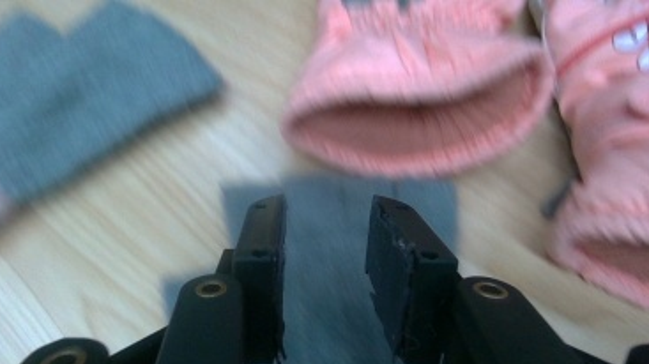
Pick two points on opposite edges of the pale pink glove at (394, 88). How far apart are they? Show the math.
True size ≈ 9.6 cm
Opposite edges: (294, 88), (550, 88)
Size in the image = 550 - 294 = 256 px
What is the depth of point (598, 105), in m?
0.151
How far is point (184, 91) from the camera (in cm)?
17.0
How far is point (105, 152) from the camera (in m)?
0.169
